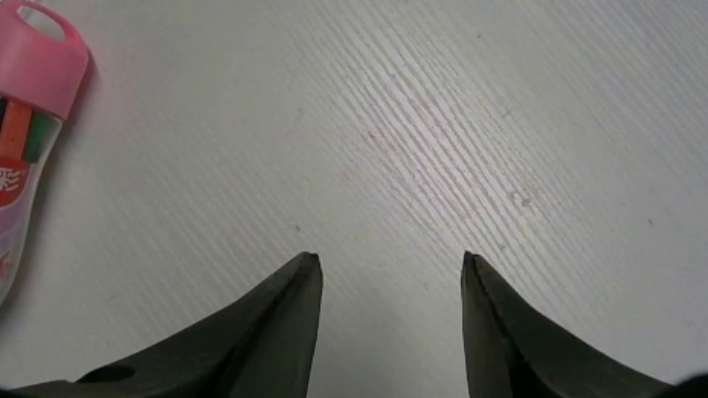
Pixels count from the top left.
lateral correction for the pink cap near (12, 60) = left: 0.152 meters
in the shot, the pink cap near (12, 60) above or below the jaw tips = above
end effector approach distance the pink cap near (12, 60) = 0.107 meters
